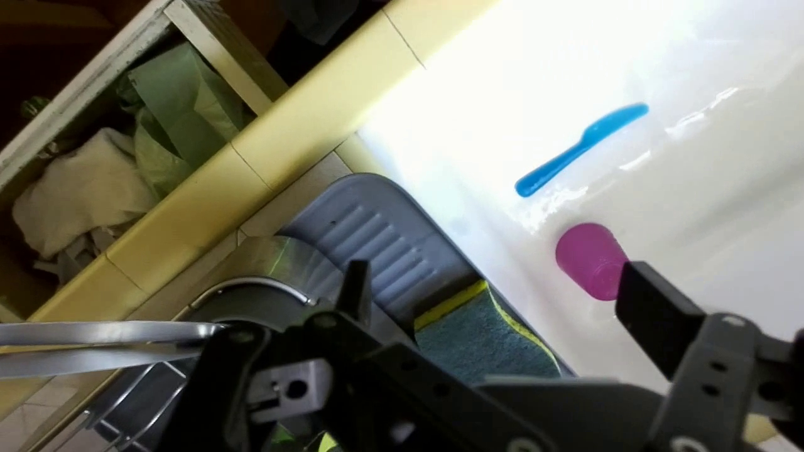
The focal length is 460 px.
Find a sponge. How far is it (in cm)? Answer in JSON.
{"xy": [480, 342], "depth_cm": 35.8}
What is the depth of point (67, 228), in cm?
56.4
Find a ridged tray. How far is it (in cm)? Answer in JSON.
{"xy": [370, 239], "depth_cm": 35.0}
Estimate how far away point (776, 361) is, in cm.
11.0
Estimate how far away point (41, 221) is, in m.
0.570
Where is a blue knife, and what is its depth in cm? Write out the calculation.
Position in the image: (581, 149)
Opposite edges: (516, 191), (642, 102)
Size in pixels = √((642 - 516)² + (191 - 102)²) = 154 px
Real size ≈ 17.2 cm
Distance from the camera = focal length × real size / size in pixels = 460 × 17.2 / 154 = 51.4 cm
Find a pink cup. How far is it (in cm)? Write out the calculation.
Position in the image: (590, 257)
Opposite edges: (575, 282), (614, 238)
Size in pixels = √((614 - 575)² + (282 - 238)²) = 59 px
Real size ≈ 7.0 cm
Distance from the camera = focal length × real size / size in pixels = 460 × 7.0 / 59 = 54.6 cm
